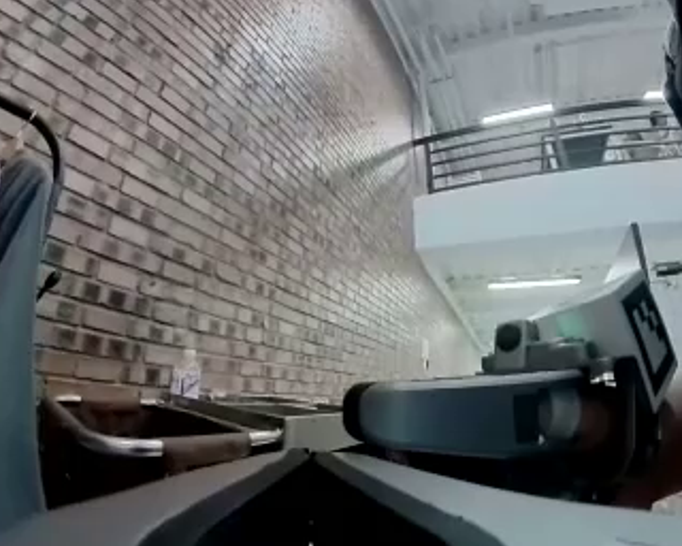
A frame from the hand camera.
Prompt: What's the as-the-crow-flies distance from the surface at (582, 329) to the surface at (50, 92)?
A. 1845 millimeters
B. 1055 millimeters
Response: B

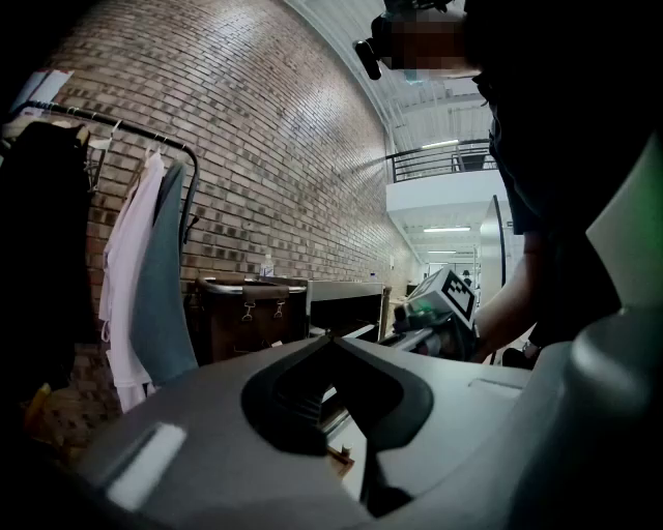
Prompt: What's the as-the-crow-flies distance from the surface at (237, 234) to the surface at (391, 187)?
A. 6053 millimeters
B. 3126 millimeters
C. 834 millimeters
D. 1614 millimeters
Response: B

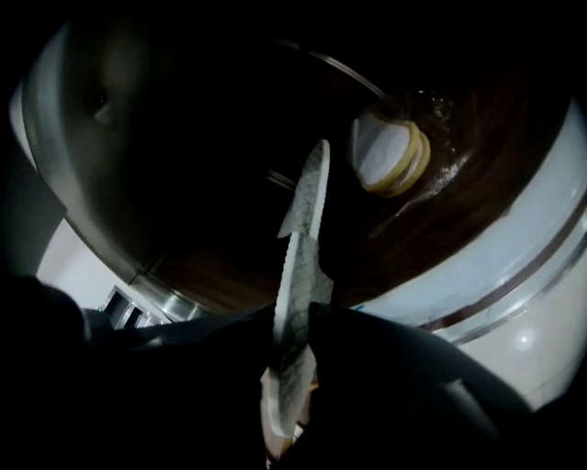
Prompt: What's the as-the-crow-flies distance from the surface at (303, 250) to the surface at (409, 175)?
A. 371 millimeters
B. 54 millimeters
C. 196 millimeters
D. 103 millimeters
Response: D

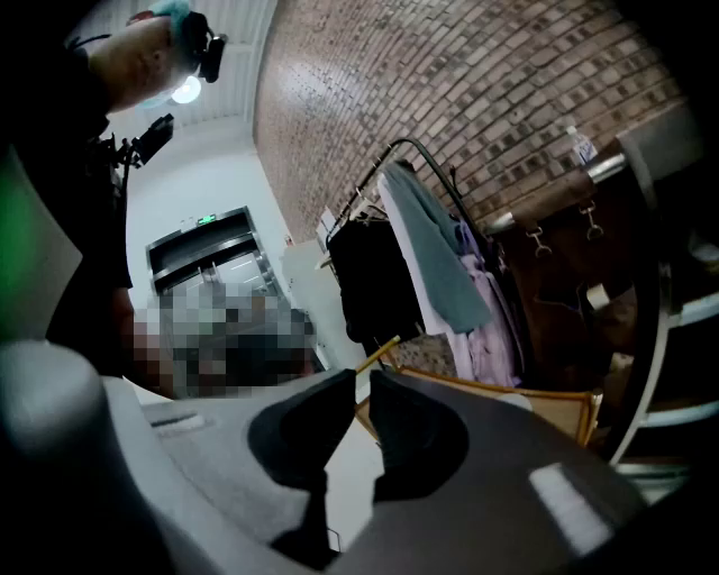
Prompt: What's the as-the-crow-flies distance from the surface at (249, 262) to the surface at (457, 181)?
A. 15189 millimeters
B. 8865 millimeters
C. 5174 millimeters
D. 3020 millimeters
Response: D

